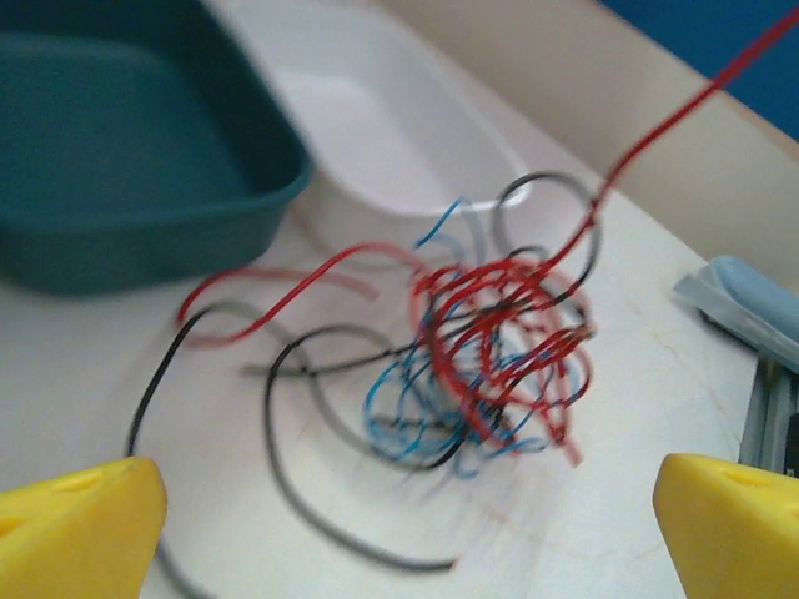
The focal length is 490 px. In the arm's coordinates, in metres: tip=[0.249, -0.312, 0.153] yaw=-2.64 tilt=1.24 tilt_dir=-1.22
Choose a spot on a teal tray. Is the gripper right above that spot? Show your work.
Teal tray: pixel (126, 162)
Where the gripper would land: below the image
Offset right in the image ≈ -0.133 m
Offset up in the image ≈ 0.228 m
Image right, in the arm's axes = (cos(yaw), sin(yaw)) = (cos(-2.64), sin(-2.64)) = (-0.877, -0.481)
Image up, in the arm's axes = (-sin(yaw), cos(yaw)) = (0.481, -0.877)
Move = offset right × image right + offset up × image up = -0.133 × (-0.877, -0.481) + 0.228 × (0.481, -0.877) = (0.226, -0.136) m
Target = tip + move = (0.249, -0.312) + (0.226, -0.136) = (0.475, -0.448) m
Length of the move = √(0.226² + (-0.136)²) = 0.264 m
Lined up (within 0.02 m)? 0.264 ≥ 0.02, so no
